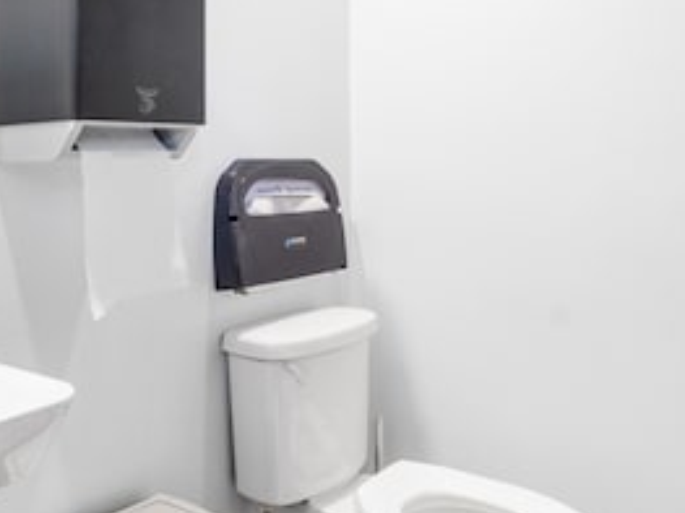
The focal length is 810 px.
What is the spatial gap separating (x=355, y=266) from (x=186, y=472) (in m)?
0.78

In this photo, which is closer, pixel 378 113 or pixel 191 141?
pixel 191 141

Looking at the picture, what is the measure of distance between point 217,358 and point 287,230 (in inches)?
13.9

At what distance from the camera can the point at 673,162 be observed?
72.4 inches

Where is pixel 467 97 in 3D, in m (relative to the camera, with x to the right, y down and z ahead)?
(0.33, -0.42, 2.10)

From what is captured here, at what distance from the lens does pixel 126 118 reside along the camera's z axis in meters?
1.37

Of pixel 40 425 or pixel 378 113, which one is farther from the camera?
pixel 378 113

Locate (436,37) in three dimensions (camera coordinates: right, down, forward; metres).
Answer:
(0.25, -0.59, 2.14)

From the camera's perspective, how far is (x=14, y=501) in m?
1.44

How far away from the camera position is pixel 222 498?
6.32 ft

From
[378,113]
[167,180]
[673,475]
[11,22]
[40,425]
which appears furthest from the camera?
[378,113]

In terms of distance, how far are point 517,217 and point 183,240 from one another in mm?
846

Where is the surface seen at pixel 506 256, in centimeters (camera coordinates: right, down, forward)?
(42, 0, 208)

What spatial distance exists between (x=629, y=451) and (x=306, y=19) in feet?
4.41

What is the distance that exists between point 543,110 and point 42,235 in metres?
1.22

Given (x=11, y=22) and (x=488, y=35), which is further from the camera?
(x=488, y=35)

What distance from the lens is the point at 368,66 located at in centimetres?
226

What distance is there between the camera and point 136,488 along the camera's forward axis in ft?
5.55

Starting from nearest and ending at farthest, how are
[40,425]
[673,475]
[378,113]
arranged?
1. [40,425]
2. [673,475]
3. [378,113]

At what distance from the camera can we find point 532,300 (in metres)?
2.05

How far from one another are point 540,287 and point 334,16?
3.04ft

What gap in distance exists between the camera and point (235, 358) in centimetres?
187

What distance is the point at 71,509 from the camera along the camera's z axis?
1548mm
